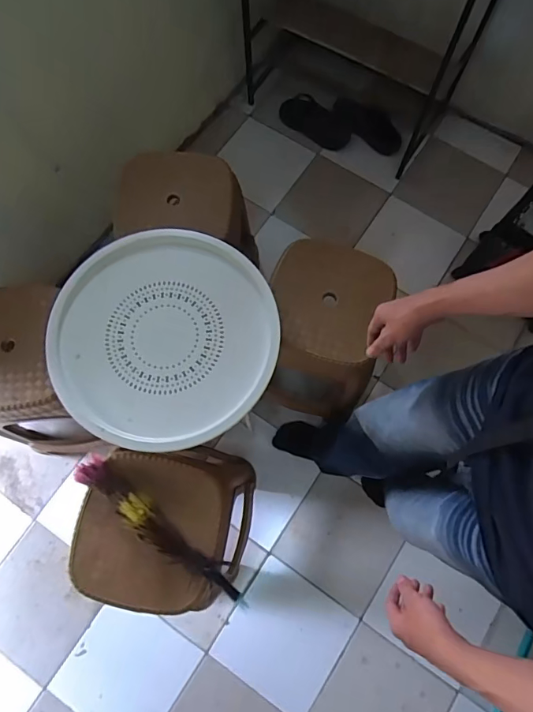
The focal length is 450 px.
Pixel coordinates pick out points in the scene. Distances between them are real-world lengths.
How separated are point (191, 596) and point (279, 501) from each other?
1.599 ft

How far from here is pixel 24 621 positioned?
1180 millimetres

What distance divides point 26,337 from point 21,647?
83.4cm

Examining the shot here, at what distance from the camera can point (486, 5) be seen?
1.12 meters

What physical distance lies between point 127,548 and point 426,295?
0.68 metres

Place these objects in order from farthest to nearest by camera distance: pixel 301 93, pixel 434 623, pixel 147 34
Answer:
pixel 301 93 > pixel 147 34 > pixel 434 623

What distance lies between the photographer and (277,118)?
153.7cm

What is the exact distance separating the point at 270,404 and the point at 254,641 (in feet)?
2.01

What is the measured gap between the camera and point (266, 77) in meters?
1.48

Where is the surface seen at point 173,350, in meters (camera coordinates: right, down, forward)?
(-0.183, -0.010, 0.888)

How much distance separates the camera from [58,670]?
3.749 feet

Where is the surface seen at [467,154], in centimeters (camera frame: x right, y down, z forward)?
(66.4, -66.7, 150.5)

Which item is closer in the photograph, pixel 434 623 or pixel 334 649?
pixel 434 623

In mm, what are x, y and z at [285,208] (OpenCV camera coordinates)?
(62, -475, 1469)

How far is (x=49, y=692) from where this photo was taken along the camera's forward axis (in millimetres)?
1128

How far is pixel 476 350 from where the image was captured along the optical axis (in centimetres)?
123.7

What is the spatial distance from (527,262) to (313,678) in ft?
3.81

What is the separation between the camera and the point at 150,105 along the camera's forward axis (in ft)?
4.90

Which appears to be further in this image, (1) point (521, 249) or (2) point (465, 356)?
(1) point (521, 249)

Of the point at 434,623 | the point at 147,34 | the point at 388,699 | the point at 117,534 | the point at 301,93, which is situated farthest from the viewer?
the point at 301,93

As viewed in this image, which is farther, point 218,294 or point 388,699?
point 388,699

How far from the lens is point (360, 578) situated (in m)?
1.22

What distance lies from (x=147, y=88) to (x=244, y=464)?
1205 millimetres
